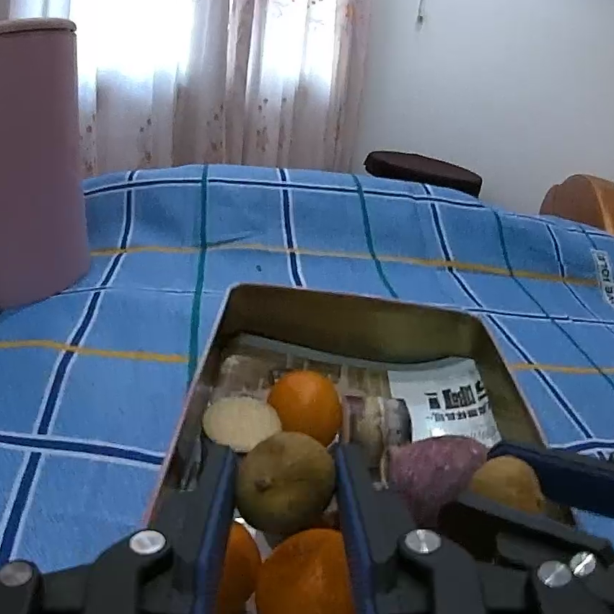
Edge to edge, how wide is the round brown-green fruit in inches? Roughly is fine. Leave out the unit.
1
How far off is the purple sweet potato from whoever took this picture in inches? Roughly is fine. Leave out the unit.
6
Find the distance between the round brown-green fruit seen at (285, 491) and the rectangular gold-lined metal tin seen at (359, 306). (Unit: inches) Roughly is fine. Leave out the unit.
6
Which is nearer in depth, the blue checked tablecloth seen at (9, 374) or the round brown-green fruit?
round brown-green fruit
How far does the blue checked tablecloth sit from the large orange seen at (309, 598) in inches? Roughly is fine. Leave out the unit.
8
